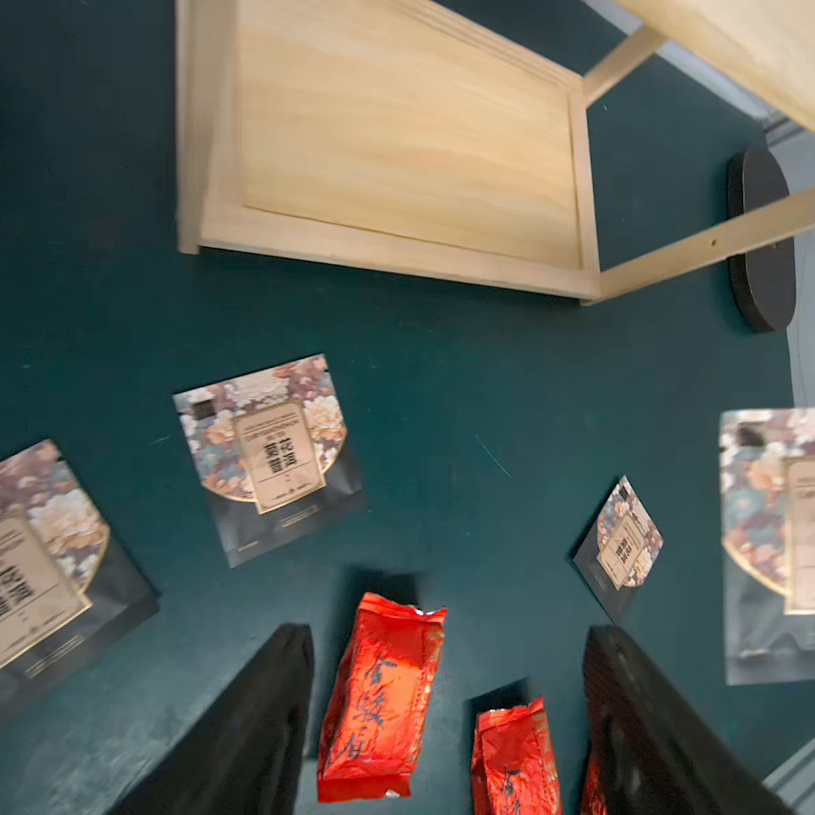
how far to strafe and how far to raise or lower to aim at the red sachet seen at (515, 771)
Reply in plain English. 4.0 centimeters to the right and 23.8 centimeters down to line up with the red sachet seen at (515, 771).
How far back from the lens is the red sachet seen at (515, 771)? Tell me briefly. About 28.5 centimeters from the camera.
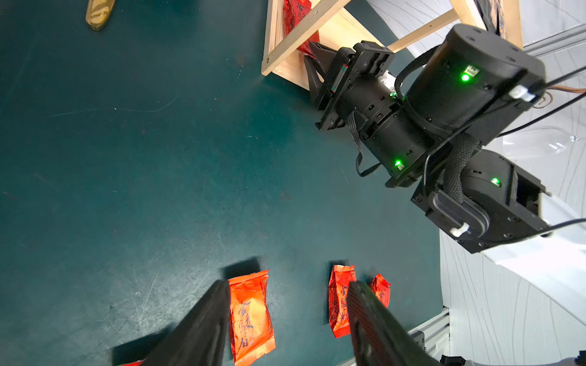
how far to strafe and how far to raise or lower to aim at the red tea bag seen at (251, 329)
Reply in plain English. 4.5 centimeters to the left and 17.3 centimeters down to line up with the red tea bag seen at (251, 329).
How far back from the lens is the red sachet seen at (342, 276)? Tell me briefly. About 35.0 centimeters from the camera.
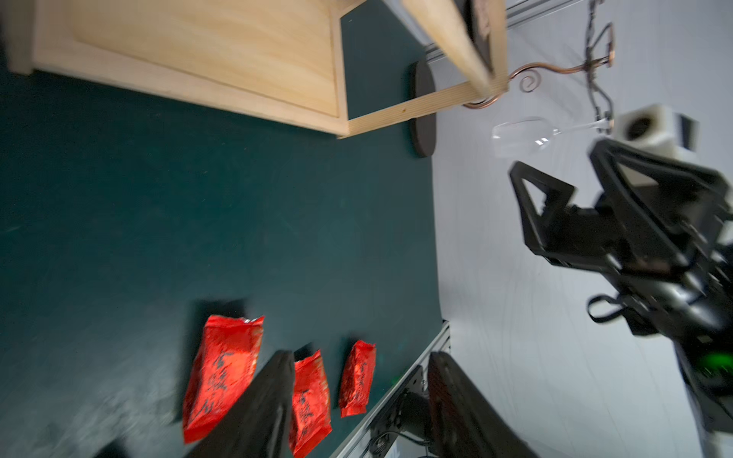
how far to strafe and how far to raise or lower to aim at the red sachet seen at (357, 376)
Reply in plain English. 0.7 centimeters to the left and 26.8 centimeters down to line up with the red sachet seen at (357, 376).
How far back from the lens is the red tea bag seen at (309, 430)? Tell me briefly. About 30.0 centimeters from the camera.
